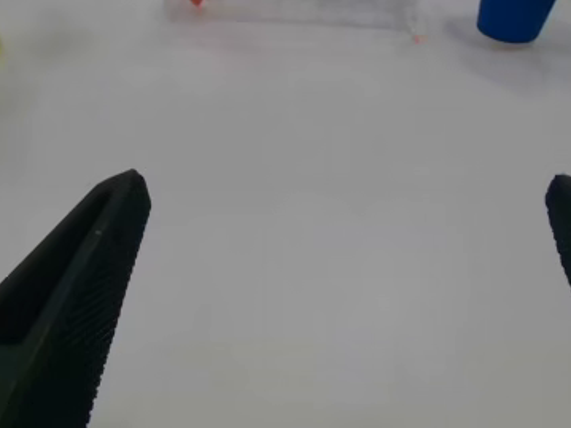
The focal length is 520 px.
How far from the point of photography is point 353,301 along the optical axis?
0.897 ft

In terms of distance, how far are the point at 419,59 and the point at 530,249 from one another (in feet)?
0.73

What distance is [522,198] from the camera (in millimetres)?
332

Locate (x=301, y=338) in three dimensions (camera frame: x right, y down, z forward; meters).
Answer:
(0.008, 0.062, 0.258)

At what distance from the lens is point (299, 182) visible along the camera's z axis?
33.9 centimetres

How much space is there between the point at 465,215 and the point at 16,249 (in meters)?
0.27

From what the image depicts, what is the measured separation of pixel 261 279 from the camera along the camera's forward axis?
28.3 cm

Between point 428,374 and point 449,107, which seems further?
point 449,107

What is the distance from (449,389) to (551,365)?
0.181 ft

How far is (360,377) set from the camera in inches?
9.58

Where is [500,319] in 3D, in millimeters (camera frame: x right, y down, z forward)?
(114, 55, 267)

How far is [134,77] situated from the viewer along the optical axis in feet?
1.40

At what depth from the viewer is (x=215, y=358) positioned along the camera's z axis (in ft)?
0.82

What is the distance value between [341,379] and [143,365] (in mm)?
93

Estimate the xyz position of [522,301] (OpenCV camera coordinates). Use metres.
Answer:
(0.129, 0.048, 0.275)

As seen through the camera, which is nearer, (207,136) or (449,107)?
(207,136)

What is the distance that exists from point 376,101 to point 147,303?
0.792ft

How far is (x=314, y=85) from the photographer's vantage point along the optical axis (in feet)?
1.38

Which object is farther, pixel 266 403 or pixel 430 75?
pixel 430 75

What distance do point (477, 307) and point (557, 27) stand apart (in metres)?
0.38

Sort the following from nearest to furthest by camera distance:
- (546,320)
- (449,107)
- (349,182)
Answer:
(546,320), (349,182), (449,107)

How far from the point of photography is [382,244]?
302mm

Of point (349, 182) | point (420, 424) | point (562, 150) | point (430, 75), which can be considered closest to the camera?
point (420, 424)
